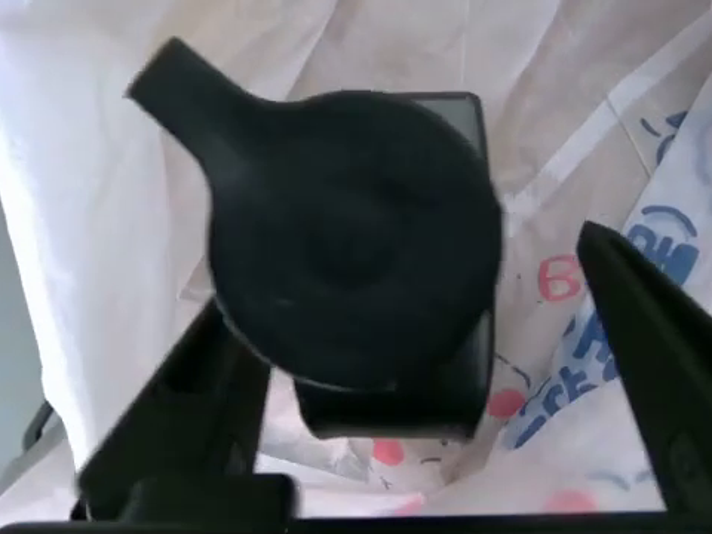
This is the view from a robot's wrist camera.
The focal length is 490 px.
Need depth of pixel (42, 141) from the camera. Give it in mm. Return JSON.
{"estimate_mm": 101}
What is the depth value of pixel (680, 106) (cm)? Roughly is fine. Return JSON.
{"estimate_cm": 17}
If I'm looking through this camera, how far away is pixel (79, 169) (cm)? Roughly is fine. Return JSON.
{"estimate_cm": 11}
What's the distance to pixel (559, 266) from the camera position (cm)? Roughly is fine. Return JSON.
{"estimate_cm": 17}
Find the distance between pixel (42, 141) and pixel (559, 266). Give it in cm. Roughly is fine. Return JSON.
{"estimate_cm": 15}
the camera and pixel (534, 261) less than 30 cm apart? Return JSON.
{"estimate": true}
